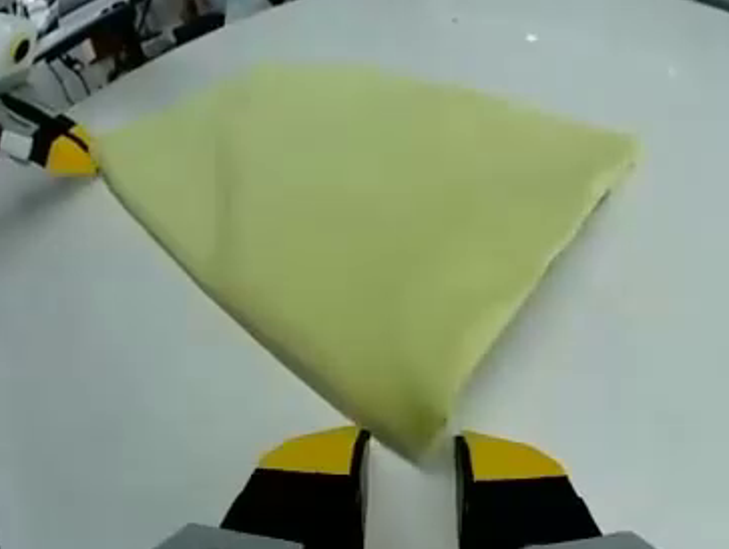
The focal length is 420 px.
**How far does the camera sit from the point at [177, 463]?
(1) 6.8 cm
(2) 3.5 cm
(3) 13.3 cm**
(3) 13.3 cm

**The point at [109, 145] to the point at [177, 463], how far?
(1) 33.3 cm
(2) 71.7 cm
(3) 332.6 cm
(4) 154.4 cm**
(1) 33.3 cm

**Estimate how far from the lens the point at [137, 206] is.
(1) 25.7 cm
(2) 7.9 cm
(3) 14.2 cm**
(1) 25.7 cm

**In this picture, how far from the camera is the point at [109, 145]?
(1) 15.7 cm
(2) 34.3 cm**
(2) 34.3 cm

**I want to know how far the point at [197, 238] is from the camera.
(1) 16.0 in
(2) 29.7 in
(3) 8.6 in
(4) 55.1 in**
(3) 8.6 in

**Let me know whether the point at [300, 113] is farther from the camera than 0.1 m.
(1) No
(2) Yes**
(2) Yes

